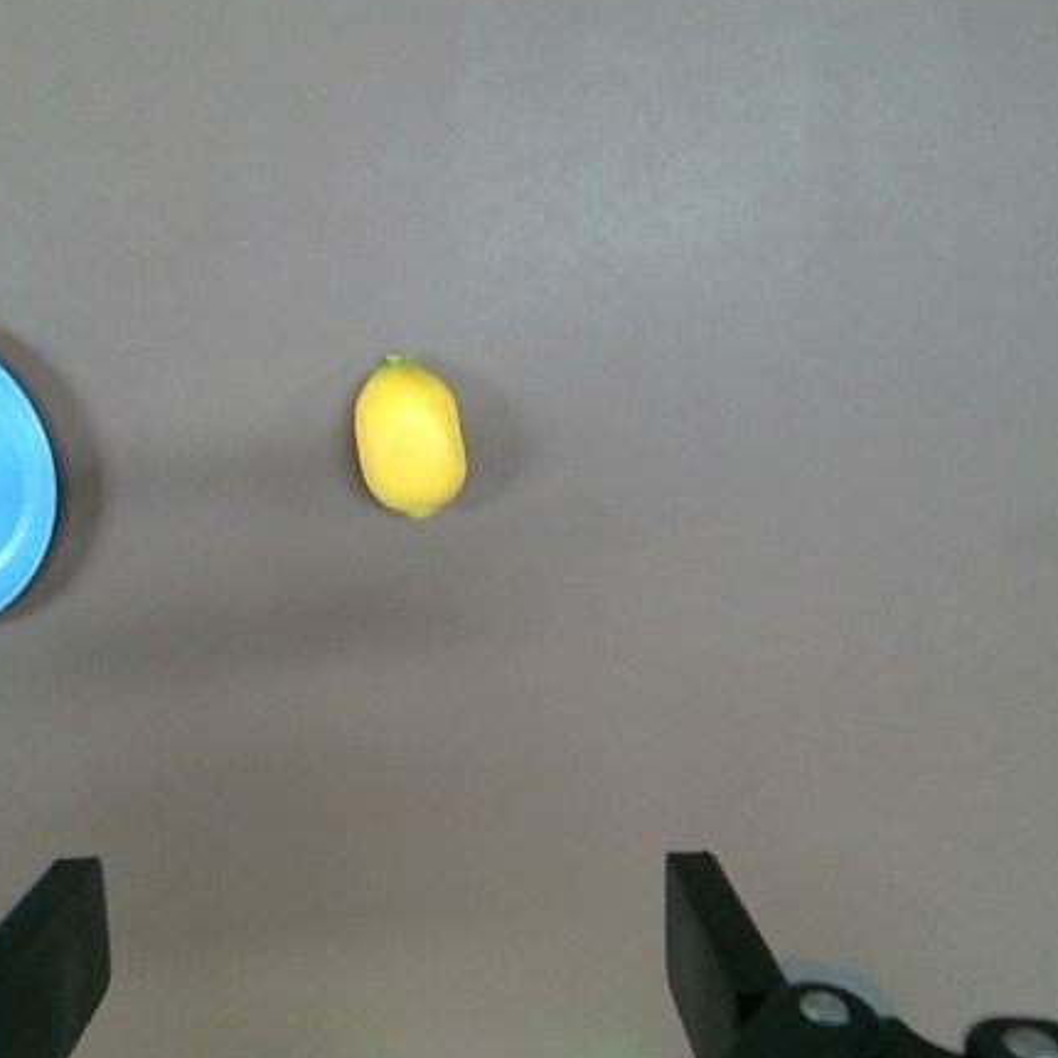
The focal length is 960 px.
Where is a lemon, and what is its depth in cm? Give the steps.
Position in the image: (404, 417)
Edges: (391, 355), (425, 516)
Size in the image = √((425 − 391)² + (516 − 355)²) = 165 px
Physical size ≈ 9.3 cm
Depth = focal length × physical size / size in the image = 960 × 9.3 / 165 = 54.1 cm
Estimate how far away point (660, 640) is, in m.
0.598
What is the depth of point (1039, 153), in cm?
53.0
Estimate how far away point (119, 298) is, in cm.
56.4
